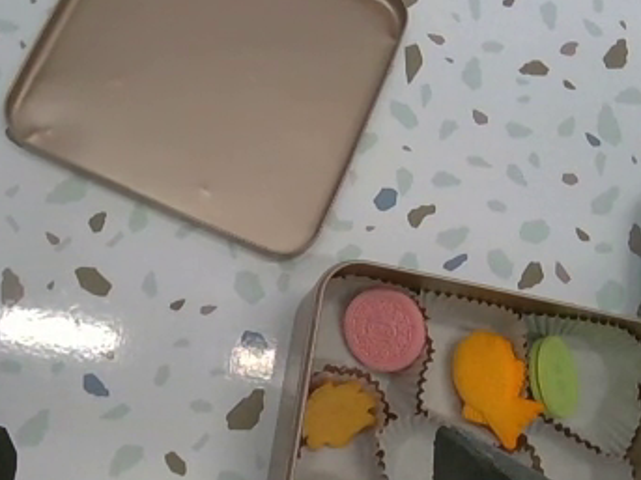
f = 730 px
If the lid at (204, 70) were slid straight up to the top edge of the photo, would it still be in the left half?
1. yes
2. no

1

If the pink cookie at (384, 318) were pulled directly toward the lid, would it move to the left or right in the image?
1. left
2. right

1

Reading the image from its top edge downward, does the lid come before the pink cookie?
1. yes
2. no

1

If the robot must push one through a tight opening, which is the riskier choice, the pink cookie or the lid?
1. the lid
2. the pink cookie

1

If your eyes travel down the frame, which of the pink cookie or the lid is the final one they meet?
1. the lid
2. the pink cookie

2

